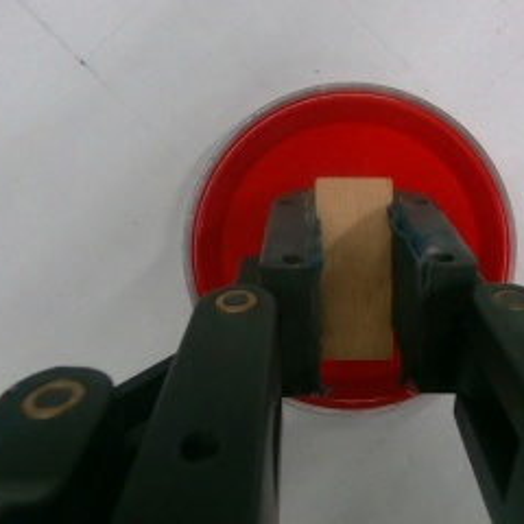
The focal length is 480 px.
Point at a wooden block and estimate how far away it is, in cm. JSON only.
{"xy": [352, 199], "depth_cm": 10.1}
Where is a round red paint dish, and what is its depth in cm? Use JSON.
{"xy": [343, 129], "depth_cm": 11.4}
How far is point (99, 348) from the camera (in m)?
0.128
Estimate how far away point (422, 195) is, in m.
0.111
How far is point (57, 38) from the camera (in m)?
0.126
